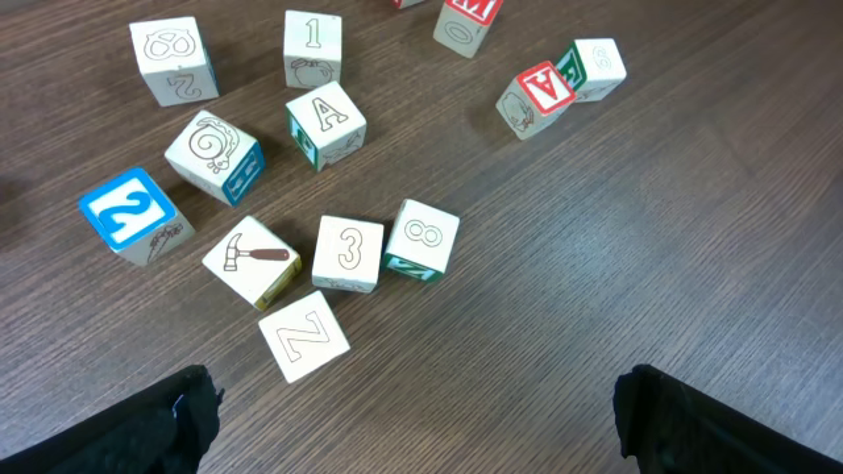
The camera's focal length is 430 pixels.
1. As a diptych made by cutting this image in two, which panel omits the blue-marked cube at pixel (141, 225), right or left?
right
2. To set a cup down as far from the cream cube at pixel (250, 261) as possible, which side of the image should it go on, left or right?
right
